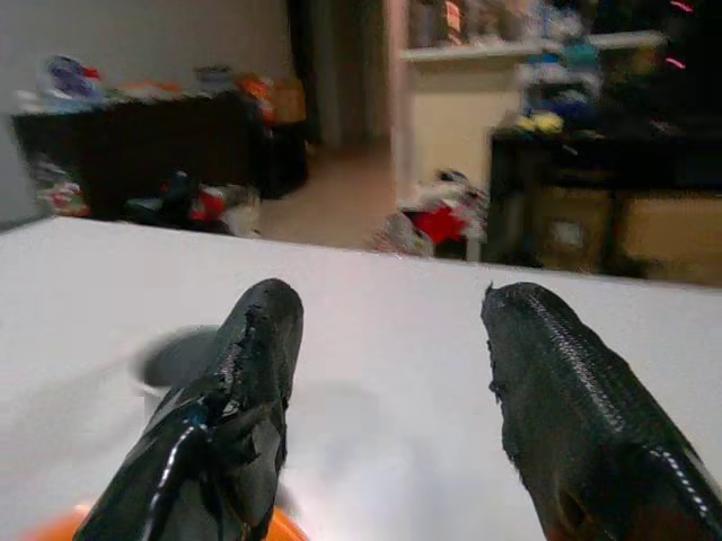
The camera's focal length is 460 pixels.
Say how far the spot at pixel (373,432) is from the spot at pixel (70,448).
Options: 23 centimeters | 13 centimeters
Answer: 23 centimeters
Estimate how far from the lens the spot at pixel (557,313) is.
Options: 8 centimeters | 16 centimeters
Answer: 8 centimeters
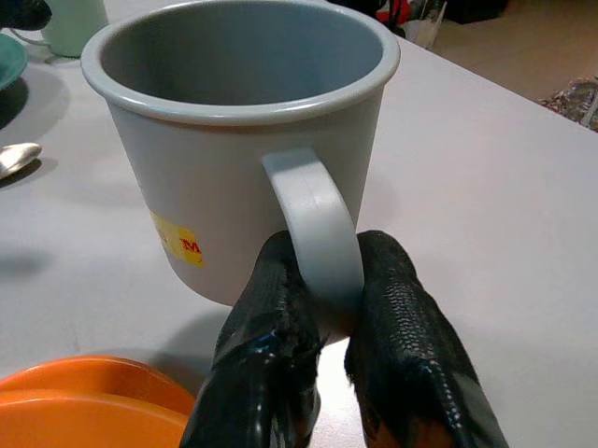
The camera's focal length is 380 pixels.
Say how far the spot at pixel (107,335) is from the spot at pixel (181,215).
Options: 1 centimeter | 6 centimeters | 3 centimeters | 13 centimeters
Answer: 13 centimeters
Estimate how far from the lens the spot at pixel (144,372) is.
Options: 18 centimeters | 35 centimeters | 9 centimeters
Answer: 18 centimeters
